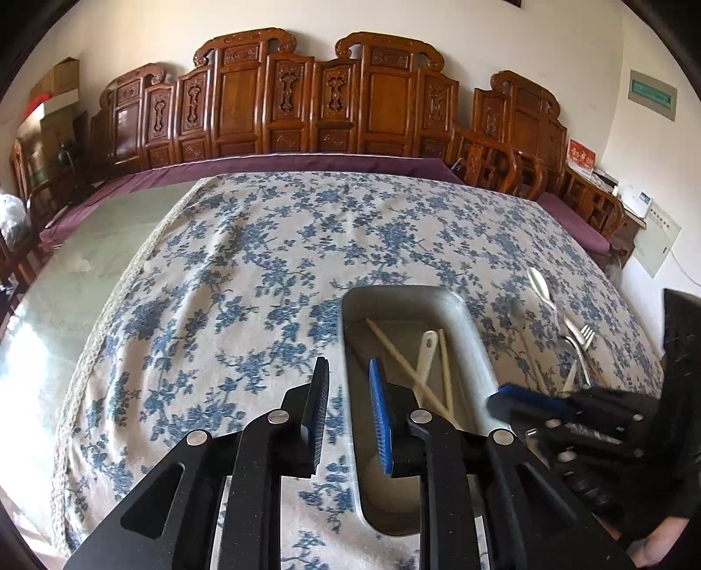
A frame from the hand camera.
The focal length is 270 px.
### Depth-wise, which is further back, the surface at (540,232) or the surface at (145,408)?
the surface at (540,232)

### The surface at (387,313) is how far from the camera? No need to be exact.
approx. 28 centimetres

### Please tell me the depth of the surface at (278,305) as seen from the camera. No need to be exact.
approx. 30 centimetres

### Is distance camera to the surface at (472,211) smaller than 100 centimetres?
yes

### Find the real distance, not the image one, between the surface at (387,313) and the surface at (145,408). No need to be exact.
approx. 27 centimetres

### From the camera, how far is the surface at (412,481)? No need to be exact.
approx. 17 centimetres

